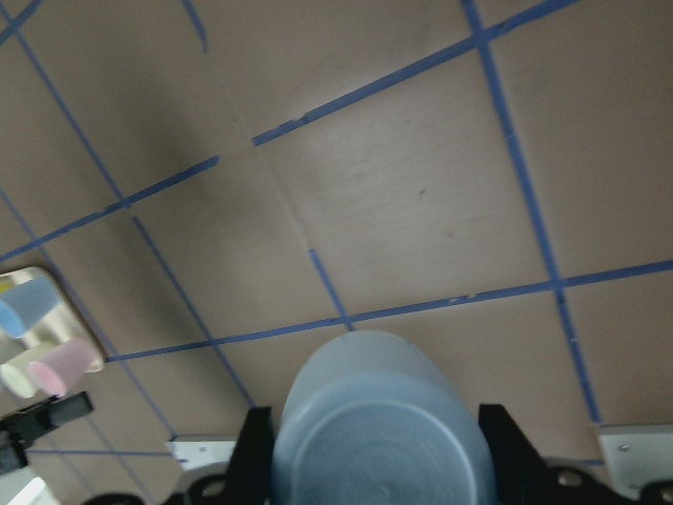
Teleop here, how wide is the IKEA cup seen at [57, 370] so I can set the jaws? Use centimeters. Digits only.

6.5

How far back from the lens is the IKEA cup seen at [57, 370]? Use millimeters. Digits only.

796

